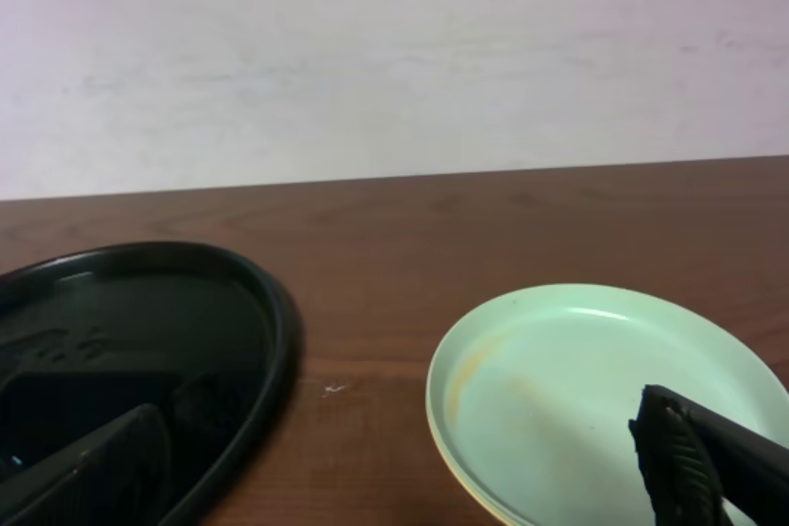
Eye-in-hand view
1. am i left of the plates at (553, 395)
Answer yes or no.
Yes
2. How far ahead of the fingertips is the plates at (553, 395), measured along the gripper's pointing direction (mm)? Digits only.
160
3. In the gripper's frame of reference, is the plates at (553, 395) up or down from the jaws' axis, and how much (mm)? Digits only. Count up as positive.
-125
